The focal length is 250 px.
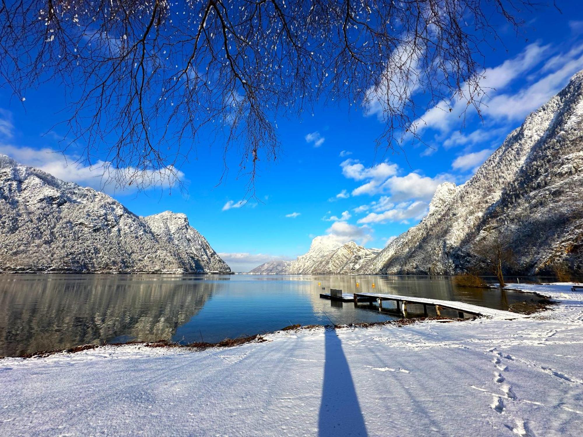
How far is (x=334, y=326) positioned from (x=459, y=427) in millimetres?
9438

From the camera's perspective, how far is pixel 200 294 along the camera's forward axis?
39.1 meters

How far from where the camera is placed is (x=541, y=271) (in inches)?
2940

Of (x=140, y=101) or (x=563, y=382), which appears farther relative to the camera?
(x=563, y=382)

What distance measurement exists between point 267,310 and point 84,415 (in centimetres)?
2266

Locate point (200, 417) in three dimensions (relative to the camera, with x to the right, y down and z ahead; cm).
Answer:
(-90, 197, 246)

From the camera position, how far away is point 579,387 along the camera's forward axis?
2.91 meters

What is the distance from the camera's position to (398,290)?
4416 cm

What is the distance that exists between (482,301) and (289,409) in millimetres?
29067

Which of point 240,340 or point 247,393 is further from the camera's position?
point 240,340

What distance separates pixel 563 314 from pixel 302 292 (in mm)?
36598

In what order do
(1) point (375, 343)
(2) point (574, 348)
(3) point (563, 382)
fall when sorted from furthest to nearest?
(1) point (375, 343)
(2) point (574, 348)
(3) point (563, 382)

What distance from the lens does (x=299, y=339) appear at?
27.1 feet

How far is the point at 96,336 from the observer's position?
13688 mm

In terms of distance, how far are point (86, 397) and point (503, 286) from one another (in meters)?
49.3

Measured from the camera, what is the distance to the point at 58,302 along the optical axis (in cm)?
2619

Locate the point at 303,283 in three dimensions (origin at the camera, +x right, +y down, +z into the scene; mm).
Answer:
(3767, 20376, 77375)

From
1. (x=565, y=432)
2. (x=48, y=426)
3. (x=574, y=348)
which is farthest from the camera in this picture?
(x=574, y=348)

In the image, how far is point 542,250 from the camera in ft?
250

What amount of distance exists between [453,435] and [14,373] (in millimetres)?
7430

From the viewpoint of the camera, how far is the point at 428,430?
6.79 feet

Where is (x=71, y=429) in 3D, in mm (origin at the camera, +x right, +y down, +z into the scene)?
(-2054, 1972, 2324)
